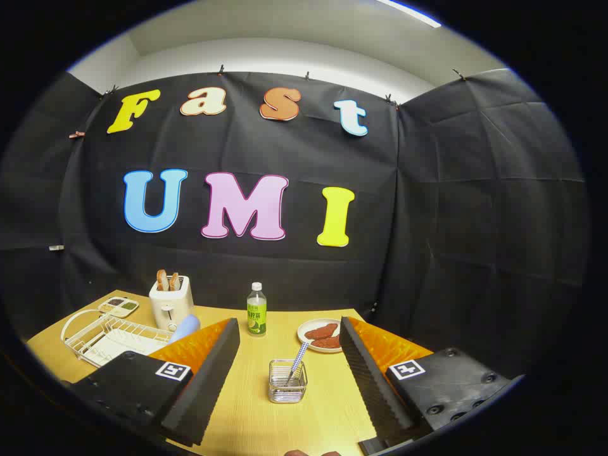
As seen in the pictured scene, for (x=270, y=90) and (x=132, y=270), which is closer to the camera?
(x=132, y=270)

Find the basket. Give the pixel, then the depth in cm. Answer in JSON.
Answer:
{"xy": [287, 381], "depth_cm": 33.5}

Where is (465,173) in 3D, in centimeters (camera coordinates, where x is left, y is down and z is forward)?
(-75.6, -29.9, 71.7)

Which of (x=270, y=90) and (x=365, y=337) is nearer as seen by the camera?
(x=365, y=337)

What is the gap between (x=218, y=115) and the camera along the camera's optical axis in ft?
2.557

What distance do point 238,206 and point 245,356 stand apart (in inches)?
25.09

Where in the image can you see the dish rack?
(104,335)

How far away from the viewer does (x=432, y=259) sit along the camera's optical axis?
32.54 inches

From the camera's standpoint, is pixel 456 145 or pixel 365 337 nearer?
pixel 365 337

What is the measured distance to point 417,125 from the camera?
967 mm

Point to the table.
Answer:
(249, 418)

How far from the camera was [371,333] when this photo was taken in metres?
0.108

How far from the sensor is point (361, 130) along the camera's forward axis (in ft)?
3.268

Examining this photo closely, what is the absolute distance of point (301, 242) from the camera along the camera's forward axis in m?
0.899

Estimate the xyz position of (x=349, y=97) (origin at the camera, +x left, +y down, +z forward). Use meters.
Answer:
(-0.279, -0.890, 0.979)

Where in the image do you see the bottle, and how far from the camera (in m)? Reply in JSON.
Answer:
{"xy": [256, 310], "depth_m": 0.548}

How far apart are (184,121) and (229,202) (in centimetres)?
53.3

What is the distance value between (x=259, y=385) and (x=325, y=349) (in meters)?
0.226

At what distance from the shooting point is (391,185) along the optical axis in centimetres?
104.5

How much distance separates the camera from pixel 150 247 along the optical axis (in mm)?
711

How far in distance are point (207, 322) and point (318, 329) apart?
388mm
